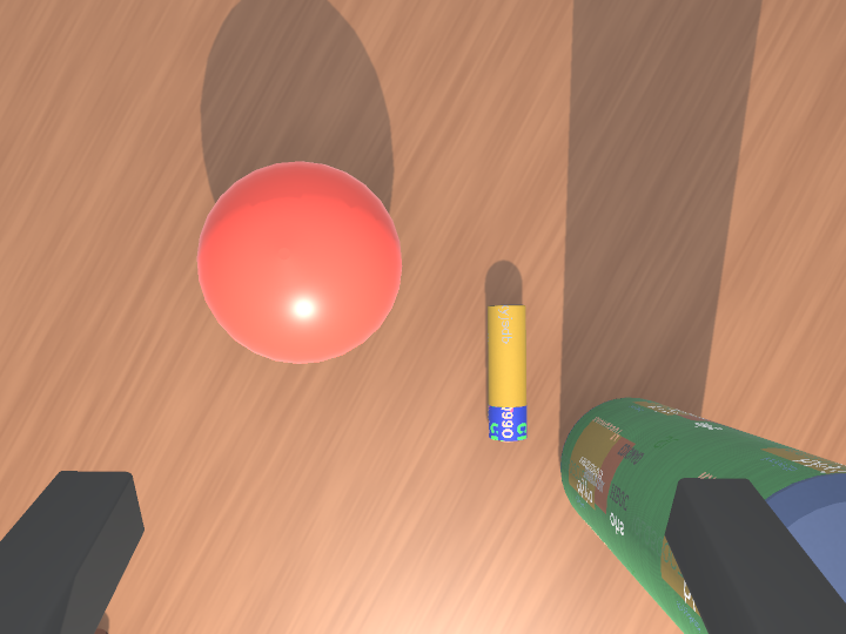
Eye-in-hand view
In the left-right direction, the battery near column 507, row 372 is displaced from the claw by 0.034 m right.
Centering the tool tip on the ball near column 300, row 262 calls for a sideways translation of 0.032 m left.
I need to move sideways to line up with the can near column 667, row 445, and the move is 0.069 m right.
The spot at column 503, row 156 lies roughly 0.196 m from the fingertips.
The forward distance from the fingertips along the approach axis to the battery near column 507, row 372 is 0.142 m.
The approach depth from the fingertips to the ball near column 300, row 262 is about 0.111 m.
Only counting the approach direction, the can near column 667, row 445 is forward of the fingertip plane by 0.079 m.
The gripper's remaining advance to be level with the spot at column 497, row 200 is 0.185 m.
